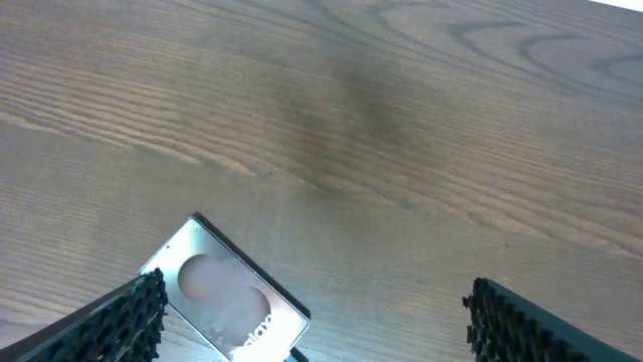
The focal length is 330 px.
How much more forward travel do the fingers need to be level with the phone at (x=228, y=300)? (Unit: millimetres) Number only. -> 165
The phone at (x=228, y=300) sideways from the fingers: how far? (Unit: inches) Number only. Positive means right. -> -4
